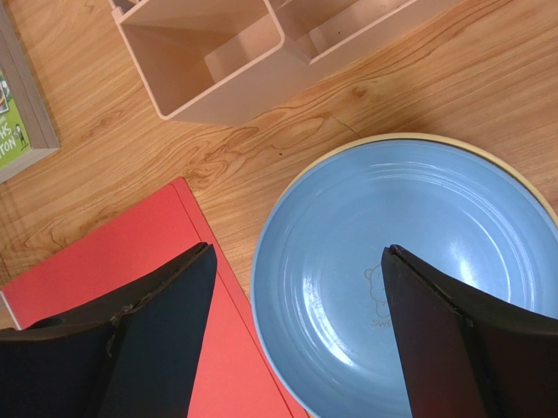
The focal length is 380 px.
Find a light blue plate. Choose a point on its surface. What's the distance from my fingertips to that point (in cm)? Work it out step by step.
Where the fingertips would meet: pixel (295, 251), depth ≈ 14.9 cm
Light blue plate: pixel (411, 193), depth ≈ 24.6 cm
Ahead = object depth − fingertip depth = 24.6 − 14.9 = 9.7 cm
Right of the fingertips ≈ 7.6 cm
Down from the fingertips ≈ -2.6 cm
Straight-line distance = √(ahead² + right² + down²) = √(9.7² + 7.6² + (-2.6)²) = 12.6 cm
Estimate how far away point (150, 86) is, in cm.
21.0
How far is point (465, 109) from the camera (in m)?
0.240
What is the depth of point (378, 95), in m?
0.255
